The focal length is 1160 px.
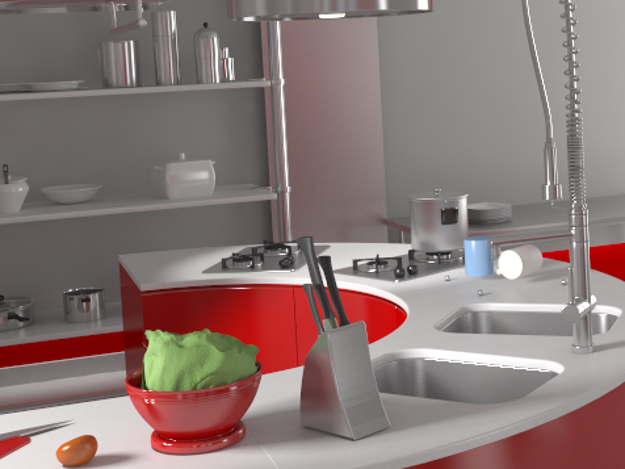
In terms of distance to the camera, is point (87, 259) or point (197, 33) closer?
point (197, 33)

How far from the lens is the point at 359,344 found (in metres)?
2.04

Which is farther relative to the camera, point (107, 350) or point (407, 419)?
point (107, 350)

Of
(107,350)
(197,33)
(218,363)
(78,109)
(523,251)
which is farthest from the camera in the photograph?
(107,350)

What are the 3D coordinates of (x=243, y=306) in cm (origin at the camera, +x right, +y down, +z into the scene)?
(-20, 21, 356)

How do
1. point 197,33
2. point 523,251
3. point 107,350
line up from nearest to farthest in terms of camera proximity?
point 523,251 → point 197,33 → point 107,350

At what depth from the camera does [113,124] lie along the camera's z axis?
5.66m

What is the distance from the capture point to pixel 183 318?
11.7 feet

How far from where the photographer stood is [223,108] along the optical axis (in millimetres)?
5779

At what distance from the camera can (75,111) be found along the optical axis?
560cm

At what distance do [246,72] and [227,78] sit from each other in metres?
0.37

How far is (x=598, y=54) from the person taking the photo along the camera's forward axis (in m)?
6.28

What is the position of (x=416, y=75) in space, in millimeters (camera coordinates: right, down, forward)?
(541, -827, 6017)

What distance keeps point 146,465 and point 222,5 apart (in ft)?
13.3

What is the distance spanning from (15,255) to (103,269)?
402mm

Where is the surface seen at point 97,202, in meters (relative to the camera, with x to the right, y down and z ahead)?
(-0.95, -0.15, 5.36)

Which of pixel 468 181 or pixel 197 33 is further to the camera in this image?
pixel 468 181

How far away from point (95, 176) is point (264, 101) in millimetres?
877

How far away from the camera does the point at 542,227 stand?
18.0ft

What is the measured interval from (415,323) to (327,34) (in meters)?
3.24

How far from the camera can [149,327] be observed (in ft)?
11.7

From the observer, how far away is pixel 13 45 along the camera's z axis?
216 inches

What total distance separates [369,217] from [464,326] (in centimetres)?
305
